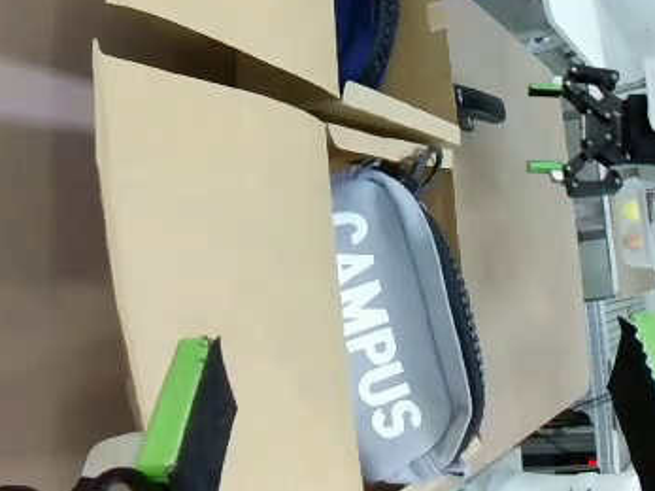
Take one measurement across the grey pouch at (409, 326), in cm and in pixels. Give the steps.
Physical span ≈ 18.6 cm
Opposite edges: (390, 175), (429, 478)
Span in the image = √((429 − 390)² + (478 − 175)²) = 305 px
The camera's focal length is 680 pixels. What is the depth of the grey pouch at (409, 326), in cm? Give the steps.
Depth = focal length × physical span ÷ span in the image = 680 × 18.6 ÷ 305 = 41.5 cm
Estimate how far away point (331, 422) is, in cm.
33.2
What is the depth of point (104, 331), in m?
0.331
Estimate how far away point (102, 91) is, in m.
0.212
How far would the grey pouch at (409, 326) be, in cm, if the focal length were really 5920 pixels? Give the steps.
Depth = focal length × physical span ÷ span in the image = 5920 × 18.6 ÷ 305 = 361.0 cm
